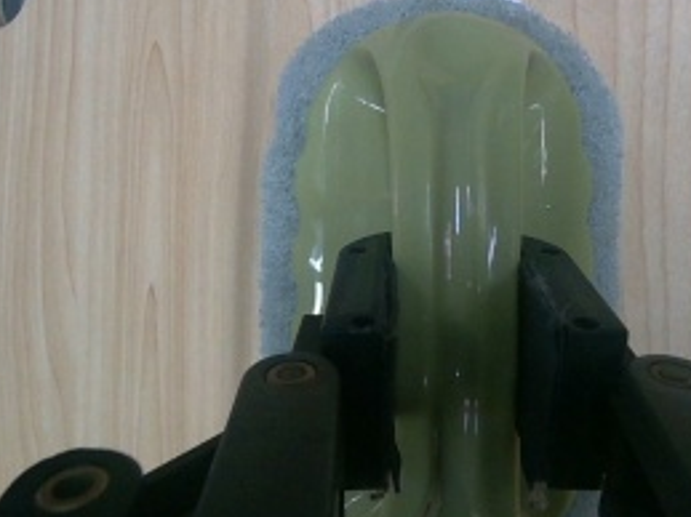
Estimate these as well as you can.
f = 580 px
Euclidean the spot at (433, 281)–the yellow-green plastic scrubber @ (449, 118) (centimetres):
2.7
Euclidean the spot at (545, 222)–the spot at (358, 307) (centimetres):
4.7
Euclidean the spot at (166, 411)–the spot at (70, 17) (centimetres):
17.7
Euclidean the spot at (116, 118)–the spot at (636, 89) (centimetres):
20.3
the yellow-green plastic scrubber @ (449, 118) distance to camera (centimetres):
9.4
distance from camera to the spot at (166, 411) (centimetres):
24.3
